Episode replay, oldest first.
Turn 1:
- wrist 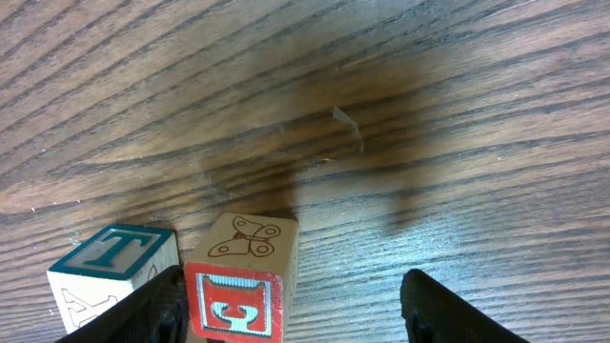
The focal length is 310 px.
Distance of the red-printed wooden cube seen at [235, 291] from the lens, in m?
0.087 m.

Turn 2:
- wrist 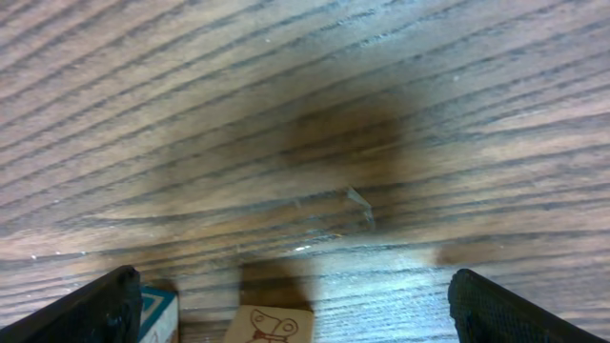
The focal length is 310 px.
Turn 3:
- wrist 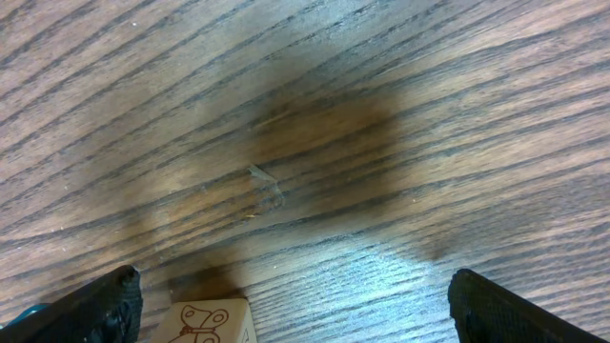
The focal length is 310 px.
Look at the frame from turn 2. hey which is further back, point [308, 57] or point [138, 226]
Point [138, 226].

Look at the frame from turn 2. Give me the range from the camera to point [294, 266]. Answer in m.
0.114 m.

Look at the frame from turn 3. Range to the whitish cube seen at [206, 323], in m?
0.105 m.

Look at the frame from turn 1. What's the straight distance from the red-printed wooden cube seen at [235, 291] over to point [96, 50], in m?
0.092 m.

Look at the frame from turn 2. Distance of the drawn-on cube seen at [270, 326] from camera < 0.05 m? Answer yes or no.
No.

